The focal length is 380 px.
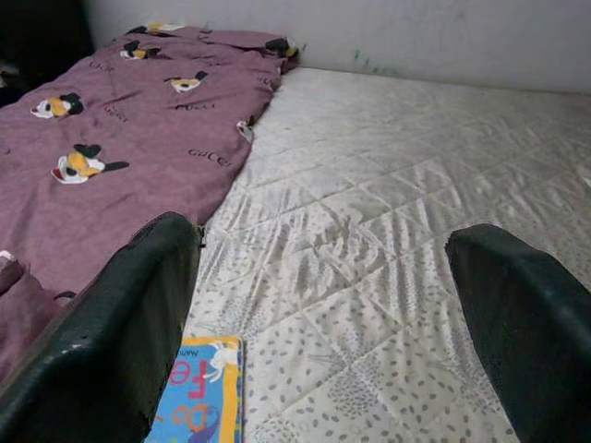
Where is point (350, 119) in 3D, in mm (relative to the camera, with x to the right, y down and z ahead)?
(141, -265, 999)

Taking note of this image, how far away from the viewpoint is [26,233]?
56.4 centimetres

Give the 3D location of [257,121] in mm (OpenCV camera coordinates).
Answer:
(-105, -250, 960)

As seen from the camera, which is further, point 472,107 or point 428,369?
point 472,107

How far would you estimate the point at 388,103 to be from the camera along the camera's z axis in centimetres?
110.3

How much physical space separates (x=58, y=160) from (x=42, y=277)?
1.070 ft

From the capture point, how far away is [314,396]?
41.7cm

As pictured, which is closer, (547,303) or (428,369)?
(547,303)

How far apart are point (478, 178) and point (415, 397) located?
542mm

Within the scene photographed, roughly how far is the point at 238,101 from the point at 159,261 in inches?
37.66

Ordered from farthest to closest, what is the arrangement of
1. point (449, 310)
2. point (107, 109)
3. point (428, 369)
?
point (107, 109) → point (449, 310) → point (428, 369)

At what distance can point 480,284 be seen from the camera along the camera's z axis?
86mm

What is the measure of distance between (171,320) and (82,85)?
1.156 metres

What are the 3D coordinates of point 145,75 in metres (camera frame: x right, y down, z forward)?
(-0.446, -0.418, 1.083)

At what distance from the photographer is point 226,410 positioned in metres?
0.397

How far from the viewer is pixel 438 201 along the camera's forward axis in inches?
28.59

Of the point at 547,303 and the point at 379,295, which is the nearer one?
the point at 547,303

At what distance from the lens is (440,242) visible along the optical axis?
0.635 m

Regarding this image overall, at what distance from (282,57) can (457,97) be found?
577 mm

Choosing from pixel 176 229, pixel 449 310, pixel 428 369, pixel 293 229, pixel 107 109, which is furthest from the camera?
pixel 107 109

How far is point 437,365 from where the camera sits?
0.454 meters

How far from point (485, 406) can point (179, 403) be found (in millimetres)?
338

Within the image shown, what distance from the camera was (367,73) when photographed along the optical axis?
132.2 centimetres
